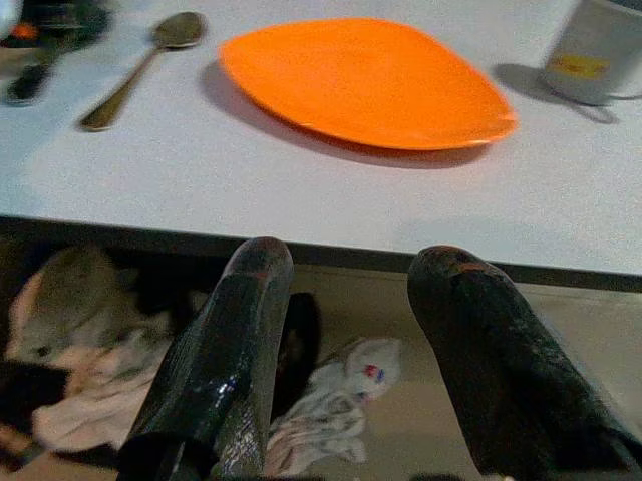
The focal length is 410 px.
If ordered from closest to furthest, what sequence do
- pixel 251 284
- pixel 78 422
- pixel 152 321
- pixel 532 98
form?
pixel 251 284 → pixel 532 98 → pixel 78 422 → pixel 152 321

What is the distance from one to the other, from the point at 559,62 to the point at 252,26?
11.62 inches

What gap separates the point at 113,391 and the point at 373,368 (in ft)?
1.744

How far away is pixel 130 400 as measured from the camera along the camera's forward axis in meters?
0.619

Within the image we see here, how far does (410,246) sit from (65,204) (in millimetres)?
177

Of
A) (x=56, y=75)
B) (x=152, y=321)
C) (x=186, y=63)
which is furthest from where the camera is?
(x=152, y=321)

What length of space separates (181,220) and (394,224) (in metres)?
0.113

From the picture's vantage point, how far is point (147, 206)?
0.209 m

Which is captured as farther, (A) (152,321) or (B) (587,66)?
(A) (152,321)

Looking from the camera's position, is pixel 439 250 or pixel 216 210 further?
pixel 216 210

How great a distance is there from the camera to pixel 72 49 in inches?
12.48

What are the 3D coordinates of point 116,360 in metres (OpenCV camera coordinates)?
(-0.312, 0.186, 0.620)

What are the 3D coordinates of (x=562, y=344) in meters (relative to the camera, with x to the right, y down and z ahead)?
(0.036, 0.016, 0.061)

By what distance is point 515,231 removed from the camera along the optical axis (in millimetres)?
234

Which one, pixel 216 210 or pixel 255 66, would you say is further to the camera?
pixel 255 66

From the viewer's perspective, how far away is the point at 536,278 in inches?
8.72

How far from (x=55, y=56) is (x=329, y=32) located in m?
0.230

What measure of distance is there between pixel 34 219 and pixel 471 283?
0.205 m

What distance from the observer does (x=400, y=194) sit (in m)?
0.244

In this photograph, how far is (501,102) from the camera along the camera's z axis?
0.322 m

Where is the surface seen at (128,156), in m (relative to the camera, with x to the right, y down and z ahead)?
(-0.112, -0.048, 0.236)

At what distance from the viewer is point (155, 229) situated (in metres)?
0.199

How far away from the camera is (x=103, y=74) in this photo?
0.296 meters
